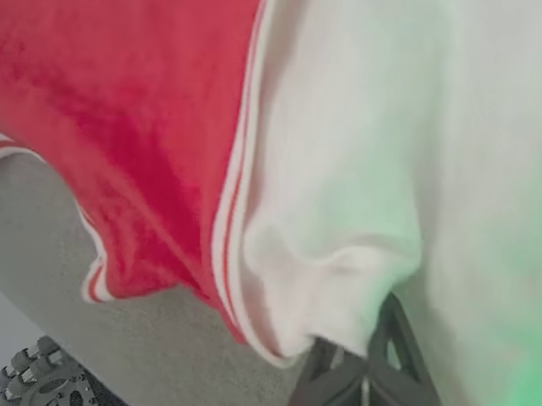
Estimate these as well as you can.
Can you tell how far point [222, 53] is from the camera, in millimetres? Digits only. 135
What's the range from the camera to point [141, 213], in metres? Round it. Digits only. 0.15
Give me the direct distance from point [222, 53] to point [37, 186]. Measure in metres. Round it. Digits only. 0.14
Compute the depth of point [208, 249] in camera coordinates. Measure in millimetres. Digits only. 134
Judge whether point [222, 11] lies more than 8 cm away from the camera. Yes.
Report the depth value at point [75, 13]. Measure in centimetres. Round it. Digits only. 18
